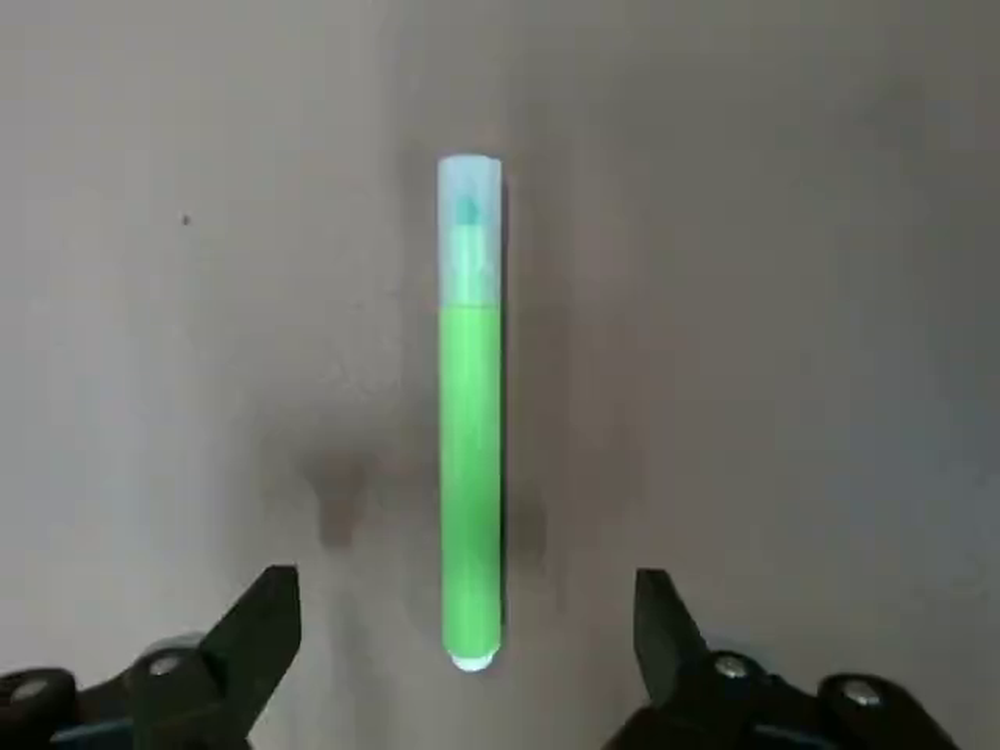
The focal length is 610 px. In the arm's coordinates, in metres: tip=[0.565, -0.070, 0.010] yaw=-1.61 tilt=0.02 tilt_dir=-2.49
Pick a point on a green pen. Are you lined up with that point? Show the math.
Green pen: pixel (471, 424)
Where the gripper would land: (471, 573)
Gap right in the image ~ 0.000 m
Gap up in the image ~ 0.040 m
Image right, in the arm's axes = (cos(yaw), sin(yaw)) = (cos(-1.61), sin(-1.61)) = (-0.039, -0.999)
Image up, in the arm's axes = (-sin(yaw), cos(yaw)) = (0.999, -0.039)
Move = gap right * image right + gap up * image up = 0.000 * (-0.039, -0.999) + 0.040 * (0.999, -0.039) = (0.040, -0.002) m
New position = tip + move = (0.565, -0.070) + (0.040, -0.002) = (0.605, -0.072) m
Distance to move = sqrt(0.040**2 + (-0.002)**2) = 0.040 m
Lined up (within 0.02 m)? 0.040 >= 0.02, so no
